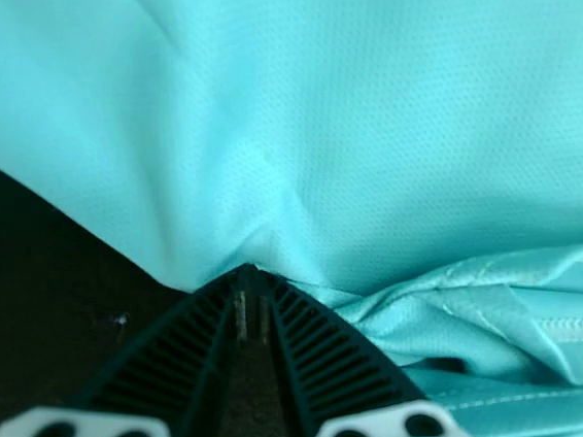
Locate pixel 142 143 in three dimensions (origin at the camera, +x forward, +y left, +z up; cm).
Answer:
(13.3, 4.3, 2.2)

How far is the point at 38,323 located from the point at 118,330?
2.6 cm

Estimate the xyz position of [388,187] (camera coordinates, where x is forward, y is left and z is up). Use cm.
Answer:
(13.9, -2.9, 0.9)

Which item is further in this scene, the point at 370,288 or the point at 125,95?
the point at 370,288

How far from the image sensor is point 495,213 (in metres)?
0.143

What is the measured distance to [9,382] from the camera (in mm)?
158

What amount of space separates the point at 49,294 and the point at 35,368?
3.1cm

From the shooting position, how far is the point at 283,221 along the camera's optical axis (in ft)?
0.472

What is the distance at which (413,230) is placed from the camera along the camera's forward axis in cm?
14.7

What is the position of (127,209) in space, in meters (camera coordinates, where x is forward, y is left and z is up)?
(0.141, 0.050, 0.003)

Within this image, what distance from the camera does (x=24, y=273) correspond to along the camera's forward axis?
0.140 m

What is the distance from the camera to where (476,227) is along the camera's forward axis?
0.480 feet

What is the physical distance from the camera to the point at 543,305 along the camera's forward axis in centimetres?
14.9

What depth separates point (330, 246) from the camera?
149 mm

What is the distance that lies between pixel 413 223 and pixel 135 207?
0.085 meters

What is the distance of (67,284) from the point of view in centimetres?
14.2

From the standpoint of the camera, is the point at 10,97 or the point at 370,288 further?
the point at 370,288

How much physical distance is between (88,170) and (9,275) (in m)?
0.041

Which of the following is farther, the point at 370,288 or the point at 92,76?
the point at 370,288

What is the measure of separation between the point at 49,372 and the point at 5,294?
0.105 feet
